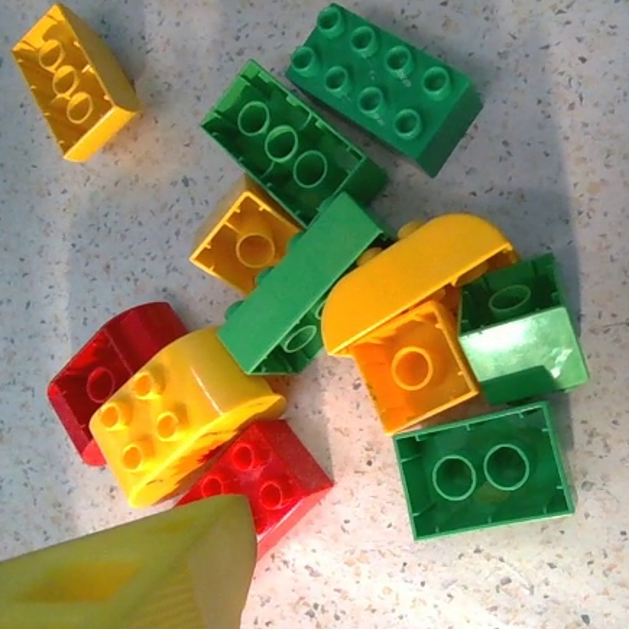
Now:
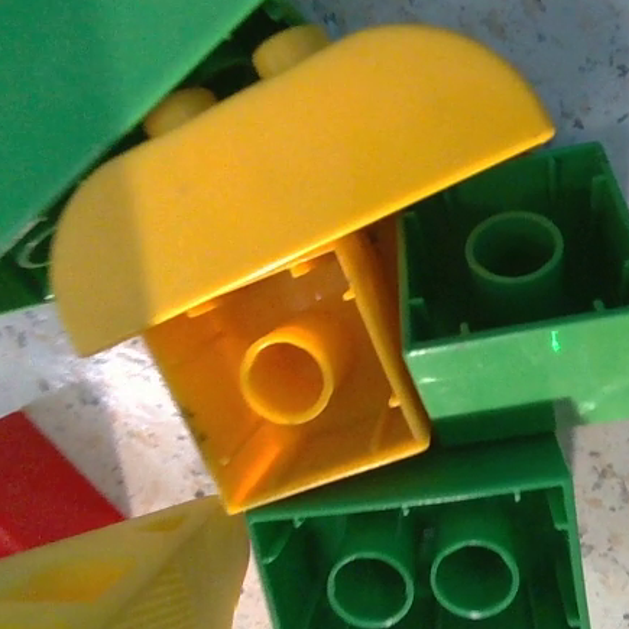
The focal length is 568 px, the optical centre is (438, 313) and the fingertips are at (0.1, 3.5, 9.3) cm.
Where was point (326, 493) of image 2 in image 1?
[430, 424]
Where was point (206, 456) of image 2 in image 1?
[376, 407]
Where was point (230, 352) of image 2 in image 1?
[387, 359]
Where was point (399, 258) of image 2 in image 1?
[459, 307]
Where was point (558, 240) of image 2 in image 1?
[527, 292]
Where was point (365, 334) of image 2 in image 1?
[448, 348]
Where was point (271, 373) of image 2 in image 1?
[405, 366]
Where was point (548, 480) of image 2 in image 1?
[535, 405]
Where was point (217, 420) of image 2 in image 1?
[381, 390]
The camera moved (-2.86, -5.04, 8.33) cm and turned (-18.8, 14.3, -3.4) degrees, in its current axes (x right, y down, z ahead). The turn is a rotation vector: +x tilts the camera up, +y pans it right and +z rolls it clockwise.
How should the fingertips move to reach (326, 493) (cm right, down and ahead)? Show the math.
Match in image 1: (430, 424)
Lens distortion: small
Corrected for the turn = (430, 424) rotated by (18.8, -14.3, 3.4) degrees = (283, 230)
Shift in y = 230 − 493 = -263 px
Pixels from centre = 230 − 313 = -83 px
Depth = (focal length × move down − pixels from centre × move ahead) ÷ shift = (568 × (-5.04) − (-83) × 8.33) ÷ (-263) = (-2862.72 − (-691.39)) ÷ (-263) = -2171.33 ÷ (-263) = 8.3 cm
Right of the camera = (x − centre x) × depth ÷ focal length = (326 − 438) × 8.3 ÷ 568 = -1.6 cm
Down from the camera = (y − centre y) × depth ÷ focal length = (493 − 313) × 8.3 ÷ 568 = 2.6 cm
Offset = (right, down, depth) − fingertips = (-1.6, 2.6, 8.3) − (0.1, 3.5, 9.3) = (-1.7, -0.9, -1.0) cm
Between the fingers? maybe
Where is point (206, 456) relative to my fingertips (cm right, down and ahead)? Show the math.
Match in image 1: (376, 407)
Lens distortion: small
Corrected for the turn = (376, 407) rotated by (18.8, -14.3, 3.4) degrees = (224, 209)
Shift in y = 209 − 456 = -247 px
Pixels from centre = 209 − 313 = -104 px
Depth = (focal length × move down − pixels from centre × move ahead) ÷ shift = (568 × (-5.04) − (-104) × 8.33) ÷ (-247) = (-2862.72 − (-866.32)) ÷ (-247) = -1996.4 ÷ (-247) = 8.1 cm
Right of the camera = (x − centre x) × depth ÷ focal length = (206 − 438) × 8.1 ÷ 568 = -3.3 cm
Down from the camera = (y − centre y) × depth ÷ focal length = (456 − 313) × 8.1 ÷ 568 = 2.0 cm
Offset = (right, down, depth) − fingertips = (-3.3, 2.0, 8.1) − (0.1, 3.5, 9.3) = (-3.4, -1.5, -1.2) cm
Between the fingers? no
